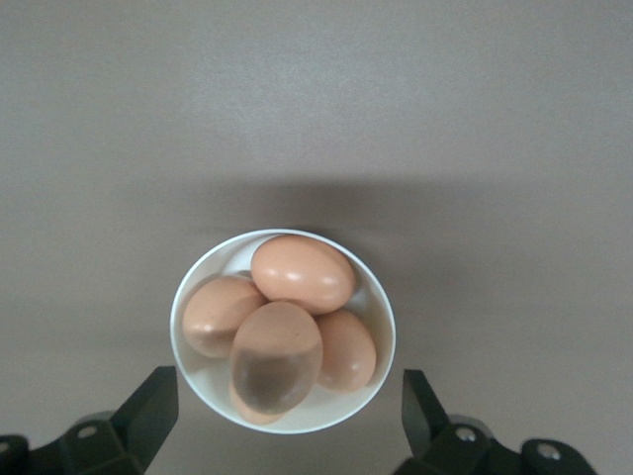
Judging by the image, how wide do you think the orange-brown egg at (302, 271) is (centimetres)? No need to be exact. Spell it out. three centimetres
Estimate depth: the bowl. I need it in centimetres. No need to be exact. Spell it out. twenty-two centimetres
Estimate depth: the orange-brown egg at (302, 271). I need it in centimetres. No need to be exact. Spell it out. twenty centimetres
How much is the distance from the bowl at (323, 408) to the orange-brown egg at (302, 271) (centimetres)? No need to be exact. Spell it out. eight centimetres
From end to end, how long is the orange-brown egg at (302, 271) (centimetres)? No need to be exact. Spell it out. six centimetres
